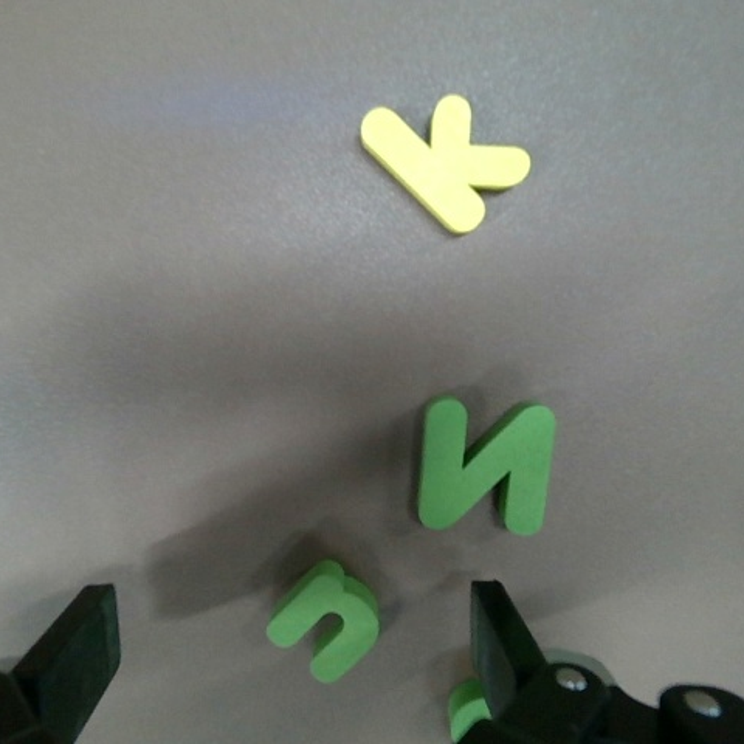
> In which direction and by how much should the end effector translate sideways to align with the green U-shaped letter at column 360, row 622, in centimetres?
right 1.7
